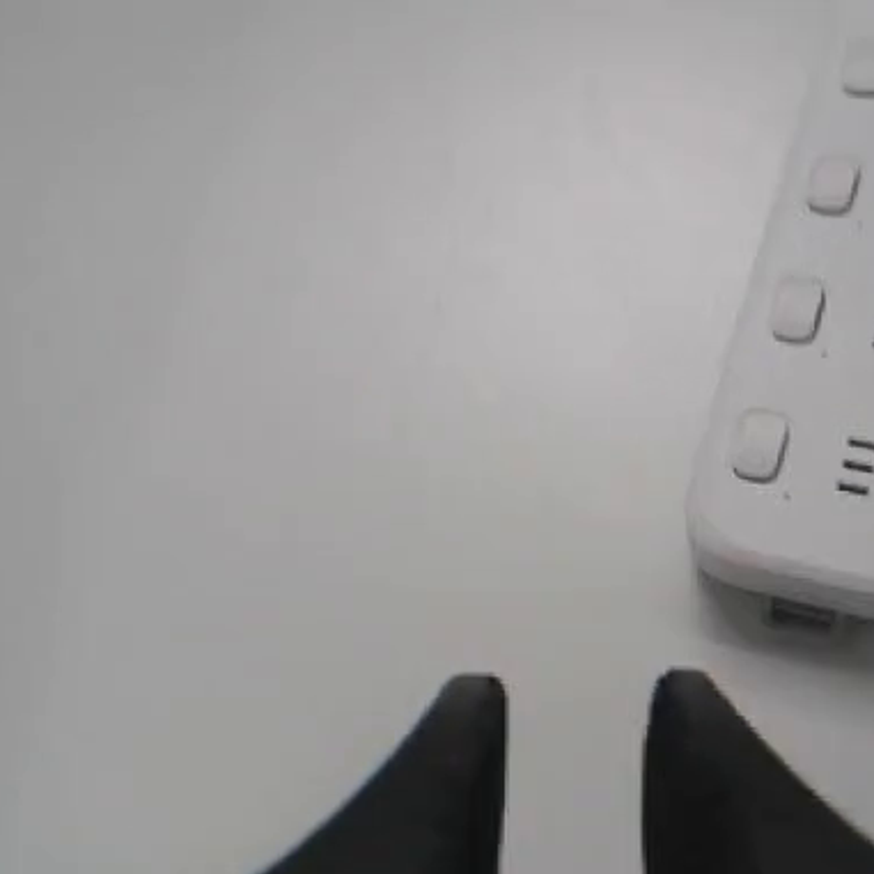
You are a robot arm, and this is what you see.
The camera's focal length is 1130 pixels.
left or right for the power strip near <840, 464>
Answer:
right
How far in the gripper's pointing direction does the switch near <760, 446> lie beyond the fingertips, in inches? Leave out the unit.
Answer:
7
Give the lateral move that would center the gripper on the switch near <760, 446>. In inches, please. Leave out the unit. Count right as positive.
Answer:
2
What is the projected distance from the fingertips to the power strip near <840, 464> along the approach direction, in inches? Leave out the unit.
Answer:
7
